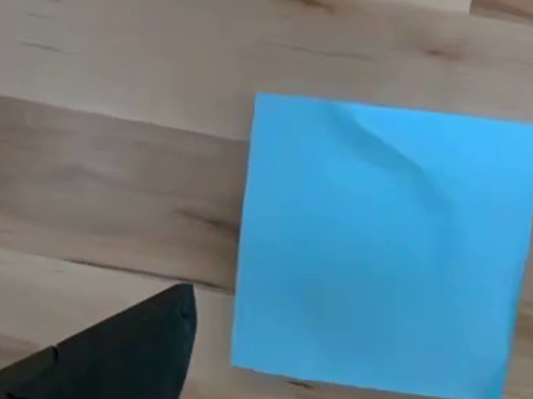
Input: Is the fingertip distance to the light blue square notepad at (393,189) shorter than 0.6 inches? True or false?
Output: False.
